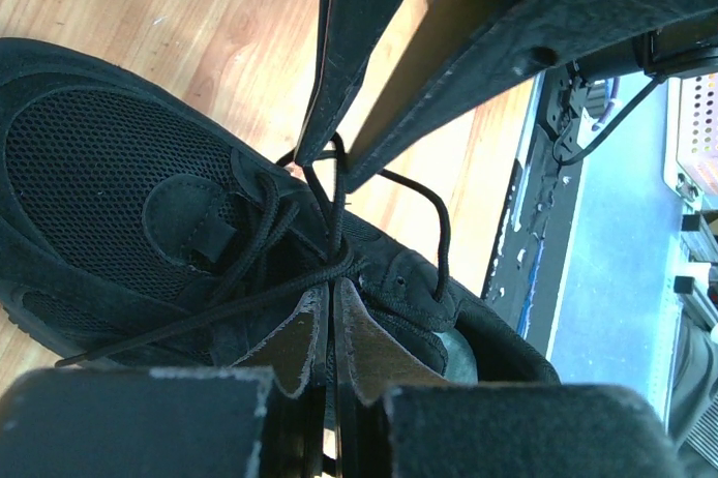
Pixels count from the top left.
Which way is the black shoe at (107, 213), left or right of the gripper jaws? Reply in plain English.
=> Compared with the jaws, the black shoe at (107, 213) is off to the left.
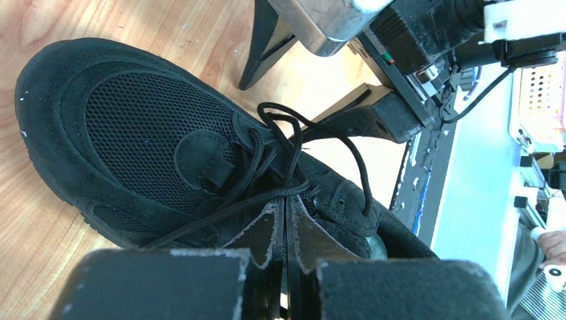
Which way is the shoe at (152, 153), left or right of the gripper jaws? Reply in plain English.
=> Compared with the jaws, the shoe at (152, 153) is off to the left.
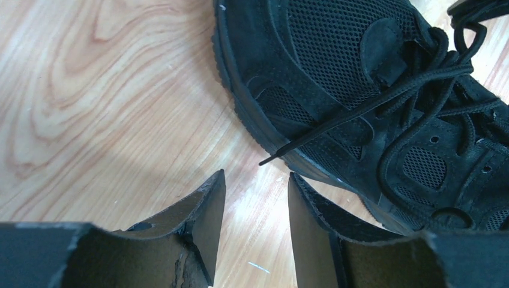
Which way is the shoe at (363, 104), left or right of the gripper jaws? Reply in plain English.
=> Compared with the jaws, the shoe at (363, 104) is off to the right.
